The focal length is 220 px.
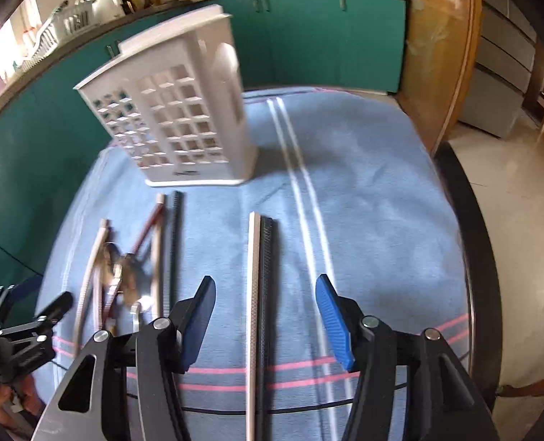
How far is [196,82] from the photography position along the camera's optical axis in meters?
0.12

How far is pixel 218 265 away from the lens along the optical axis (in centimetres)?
18.1

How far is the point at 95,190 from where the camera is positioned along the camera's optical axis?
0.26m

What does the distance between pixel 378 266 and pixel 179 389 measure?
188 mm

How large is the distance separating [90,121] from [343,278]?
32.29 inches

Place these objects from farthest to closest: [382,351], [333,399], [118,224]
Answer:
[118,224], [333,399], [382,351]

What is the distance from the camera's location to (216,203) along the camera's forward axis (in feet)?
0.70

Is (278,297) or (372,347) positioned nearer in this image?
(372,347)

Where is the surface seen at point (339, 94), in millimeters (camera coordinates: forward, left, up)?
(275, -99, 184)

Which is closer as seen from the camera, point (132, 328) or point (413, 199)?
point (132, 328)

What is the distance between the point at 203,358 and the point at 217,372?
1.6 centimetres

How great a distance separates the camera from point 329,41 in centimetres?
96.5

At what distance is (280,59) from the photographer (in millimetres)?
1131

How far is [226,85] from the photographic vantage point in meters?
0.14

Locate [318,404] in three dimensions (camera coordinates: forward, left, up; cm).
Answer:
(11.1, -3.3, -12.7)

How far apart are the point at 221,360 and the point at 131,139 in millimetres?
214

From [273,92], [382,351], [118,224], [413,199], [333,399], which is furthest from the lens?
[273,92]

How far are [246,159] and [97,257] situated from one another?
0.20 meters

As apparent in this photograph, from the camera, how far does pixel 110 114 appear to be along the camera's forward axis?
148 mm

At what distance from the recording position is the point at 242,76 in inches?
49.46

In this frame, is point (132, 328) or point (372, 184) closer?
point (132, 328)

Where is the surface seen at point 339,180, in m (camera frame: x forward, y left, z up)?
(0.206, -0.066, 0.039)

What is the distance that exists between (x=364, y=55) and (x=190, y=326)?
60.12 inches
